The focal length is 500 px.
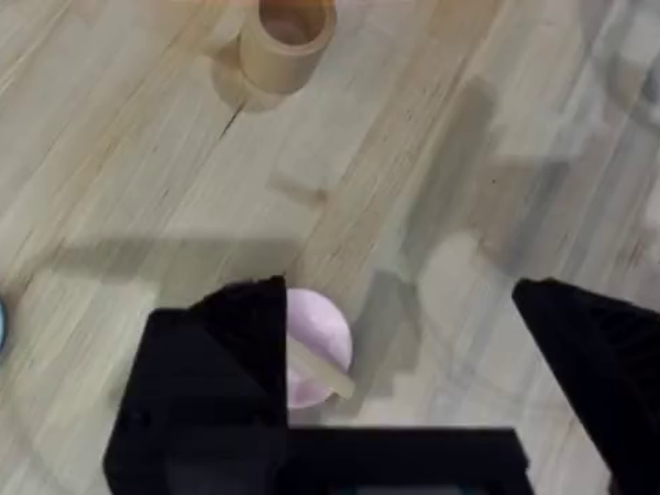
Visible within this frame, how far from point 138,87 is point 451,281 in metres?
0.269

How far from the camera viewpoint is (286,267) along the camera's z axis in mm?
355

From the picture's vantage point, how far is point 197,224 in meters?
0.342

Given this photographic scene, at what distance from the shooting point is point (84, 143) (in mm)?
328

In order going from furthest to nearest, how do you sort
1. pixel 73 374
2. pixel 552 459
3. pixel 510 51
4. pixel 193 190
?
pixel 510 51
pixel 552 459
pixel 193 190
pixel 73 374

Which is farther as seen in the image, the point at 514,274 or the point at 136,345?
the point at 514,274

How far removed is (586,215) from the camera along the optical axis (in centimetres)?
42.8

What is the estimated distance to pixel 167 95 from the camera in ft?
1.142

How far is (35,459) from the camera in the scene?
295 mm

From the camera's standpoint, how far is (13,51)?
324 millimetres

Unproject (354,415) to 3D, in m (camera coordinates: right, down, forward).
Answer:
(0.017, 0.119, 0.354)

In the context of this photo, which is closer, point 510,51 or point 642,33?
point 510,51

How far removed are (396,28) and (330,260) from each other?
7.63 inches

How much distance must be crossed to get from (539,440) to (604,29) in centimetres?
35.0

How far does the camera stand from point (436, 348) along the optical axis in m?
0.378

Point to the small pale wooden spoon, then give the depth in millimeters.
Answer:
(314, 365), 341 millimeters

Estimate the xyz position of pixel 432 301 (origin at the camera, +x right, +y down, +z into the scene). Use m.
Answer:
(0.076, 0.041, 0.382)

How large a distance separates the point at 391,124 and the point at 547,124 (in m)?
0.137
